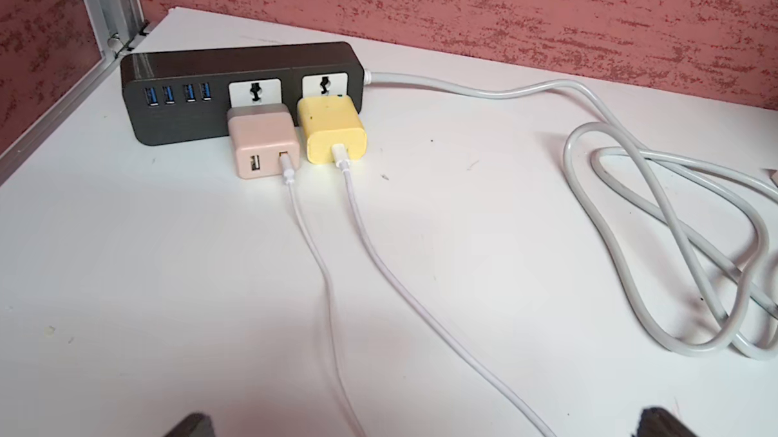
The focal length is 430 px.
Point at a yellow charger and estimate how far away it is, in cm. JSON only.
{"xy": [329, 114], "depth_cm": 31.1}
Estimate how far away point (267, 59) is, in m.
0.303
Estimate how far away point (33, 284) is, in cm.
21.4
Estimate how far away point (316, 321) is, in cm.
22.6
